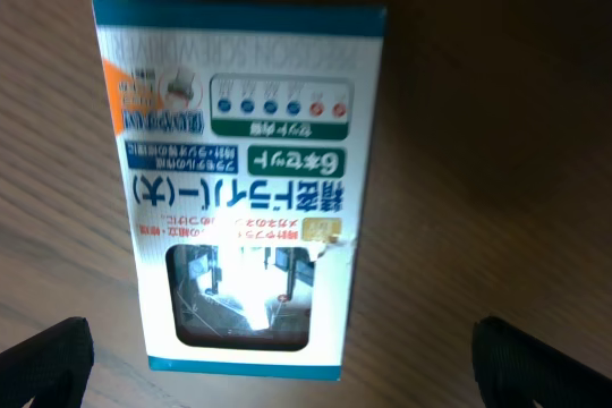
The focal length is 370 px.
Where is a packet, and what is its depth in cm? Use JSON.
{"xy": [241, 81], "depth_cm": 9.9}
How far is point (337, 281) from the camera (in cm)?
12.6
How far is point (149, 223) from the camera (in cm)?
11.6
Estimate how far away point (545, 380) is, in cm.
7.0
